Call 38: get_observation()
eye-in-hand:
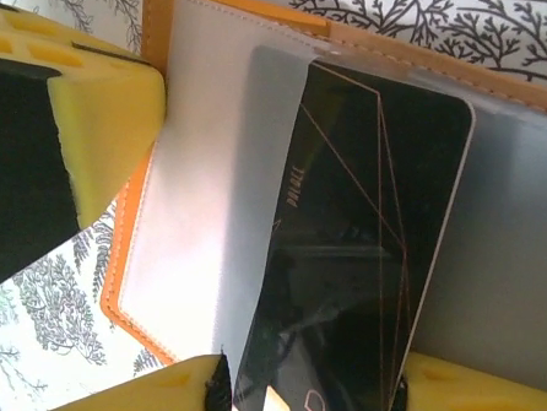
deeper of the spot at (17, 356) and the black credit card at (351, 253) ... the spot at (17, 356)
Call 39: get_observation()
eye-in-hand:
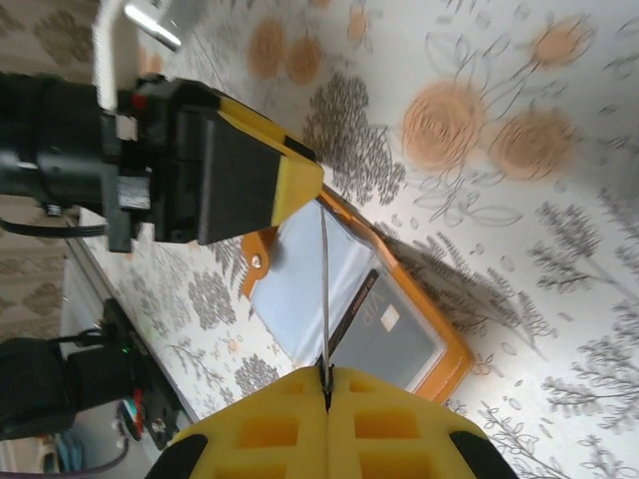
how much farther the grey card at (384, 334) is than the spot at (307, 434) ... 13.3 cm
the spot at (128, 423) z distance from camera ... 46.5 cm
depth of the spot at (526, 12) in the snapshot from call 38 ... 7.2 cm
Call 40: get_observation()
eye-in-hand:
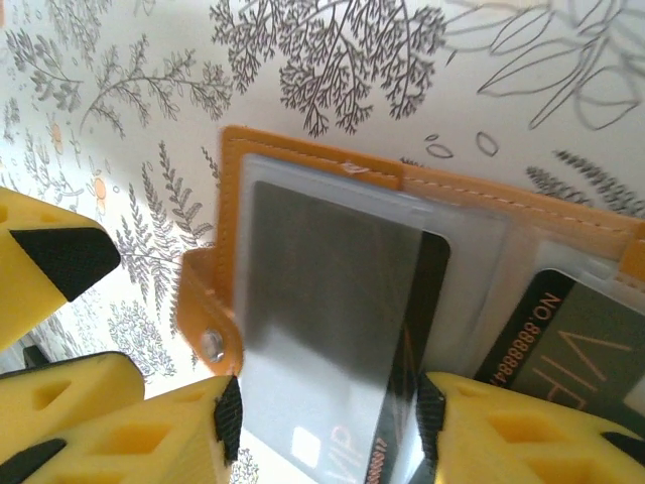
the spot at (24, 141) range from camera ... 27.1 cm
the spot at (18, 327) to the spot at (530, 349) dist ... 13.7 cm
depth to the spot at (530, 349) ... 7.8 cm
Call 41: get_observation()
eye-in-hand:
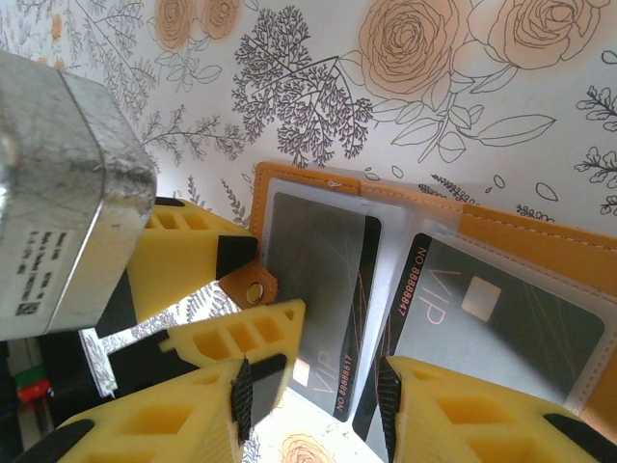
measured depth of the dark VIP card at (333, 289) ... 15.2 cm
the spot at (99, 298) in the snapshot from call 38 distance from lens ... 17.3 cm
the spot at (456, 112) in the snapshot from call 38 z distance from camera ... 6.6 cm
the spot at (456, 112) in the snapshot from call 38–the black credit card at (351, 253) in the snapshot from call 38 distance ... 3.0 cm
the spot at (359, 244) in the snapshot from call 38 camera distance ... 8.2 cm
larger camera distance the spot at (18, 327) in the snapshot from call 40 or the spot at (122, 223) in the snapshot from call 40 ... the spot at (122, 223) in the snapshot from call 40
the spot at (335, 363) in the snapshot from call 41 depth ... 15.7 cm
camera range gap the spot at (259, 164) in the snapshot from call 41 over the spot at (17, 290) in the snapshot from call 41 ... 10.4 cm
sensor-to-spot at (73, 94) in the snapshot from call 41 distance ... 7.3 cm
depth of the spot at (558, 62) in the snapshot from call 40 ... 7.0 cm
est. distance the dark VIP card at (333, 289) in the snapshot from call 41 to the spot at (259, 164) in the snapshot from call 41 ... 6.9 cm
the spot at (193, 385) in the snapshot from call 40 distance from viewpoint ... 8.2 cm
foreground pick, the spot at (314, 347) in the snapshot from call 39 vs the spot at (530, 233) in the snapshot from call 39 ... the spot at (530, 233) in the snapshot from call 39
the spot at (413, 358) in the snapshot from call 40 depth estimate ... 9.3 cm
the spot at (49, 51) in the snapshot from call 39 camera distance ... 52.0 cm
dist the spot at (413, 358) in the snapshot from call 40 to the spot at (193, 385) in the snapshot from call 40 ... 5.0 cm
